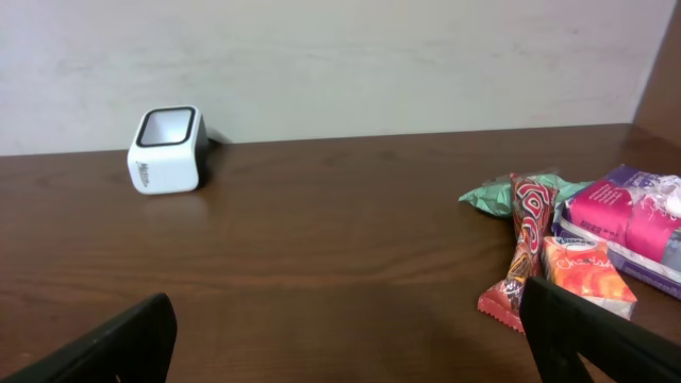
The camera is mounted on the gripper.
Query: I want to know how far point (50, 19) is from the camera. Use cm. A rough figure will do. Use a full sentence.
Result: From the viewpoint of this photo, point (50, 19) is 48 centimeters away.
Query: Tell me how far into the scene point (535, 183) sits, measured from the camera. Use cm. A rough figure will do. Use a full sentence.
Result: In camera coordinates, point (535, 183) has a depth of 35 centimeters.
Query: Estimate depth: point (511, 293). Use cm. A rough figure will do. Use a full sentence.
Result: Point (511, 293) sits 28 centimeters from the camera.
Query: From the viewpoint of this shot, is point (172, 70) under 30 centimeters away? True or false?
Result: false
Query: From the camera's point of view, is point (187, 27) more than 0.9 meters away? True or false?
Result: false
